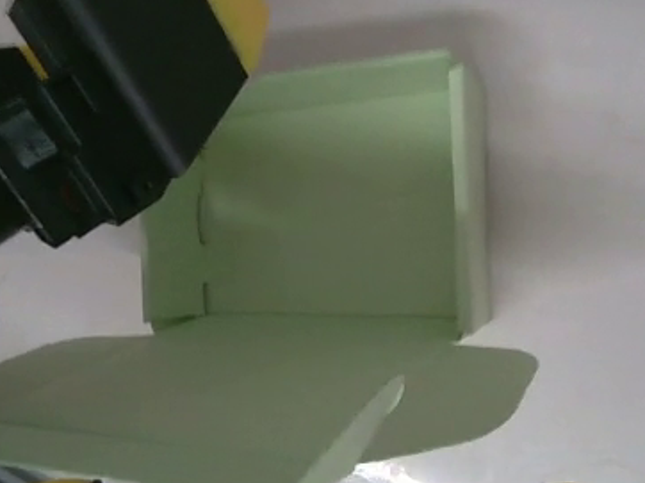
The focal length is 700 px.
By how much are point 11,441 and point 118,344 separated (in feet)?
0.357

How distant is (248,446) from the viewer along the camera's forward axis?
0.531 ft

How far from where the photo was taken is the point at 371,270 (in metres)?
0.319

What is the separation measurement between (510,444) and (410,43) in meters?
0.177

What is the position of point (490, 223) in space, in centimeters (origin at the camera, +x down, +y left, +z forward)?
(-0.7, -7.0, 29.4)

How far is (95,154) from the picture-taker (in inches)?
7.44

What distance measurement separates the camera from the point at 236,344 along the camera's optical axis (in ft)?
0.902

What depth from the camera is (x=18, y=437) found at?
0.622ft

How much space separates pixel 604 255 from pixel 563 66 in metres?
0.077

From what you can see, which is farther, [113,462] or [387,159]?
[387,159]

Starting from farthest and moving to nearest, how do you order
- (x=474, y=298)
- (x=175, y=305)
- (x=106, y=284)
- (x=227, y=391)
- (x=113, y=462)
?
(x=106, y=284) → (x=175, y=305) → (x=474, y=298) → (x=227, y=391) → (x=113, y=462)

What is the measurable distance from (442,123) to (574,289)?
0.088 metres

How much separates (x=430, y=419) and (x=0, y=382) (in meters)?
0.164

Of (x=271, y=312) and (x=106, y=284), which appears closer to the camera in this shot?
(x=271, y=312)

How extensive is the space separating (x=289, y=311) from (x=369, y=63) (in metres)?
0.123

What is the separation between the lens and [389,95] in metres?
0.313

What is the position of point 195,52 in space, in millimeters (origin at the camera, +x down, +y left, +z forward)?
(-52, 35, 194)

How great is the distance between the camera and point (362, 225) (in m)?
0.320

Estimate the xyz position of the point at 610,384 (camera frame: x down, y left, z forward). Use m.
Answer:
(0.056, -0.113, 0.274)

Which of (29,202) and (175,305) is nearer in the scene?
(29,202)

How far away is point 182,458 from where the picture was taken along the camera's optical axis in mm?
160

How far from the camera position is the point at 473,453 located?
0.298 metres

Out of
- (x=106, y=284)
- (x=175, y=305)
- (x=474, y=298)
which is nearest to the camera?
(x=474, y=298)
